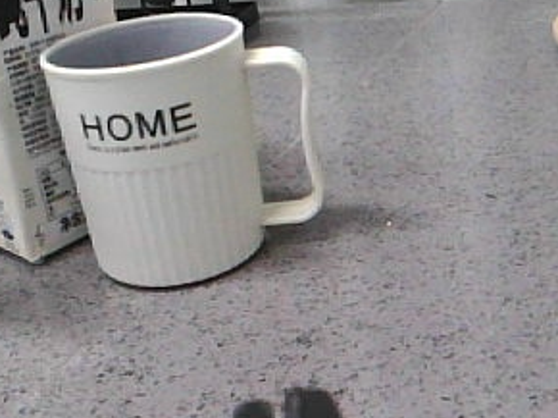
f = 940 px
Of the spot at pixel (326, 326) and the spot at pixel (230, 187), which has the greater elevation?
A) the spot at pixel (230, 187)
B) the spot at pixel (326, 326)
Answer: A
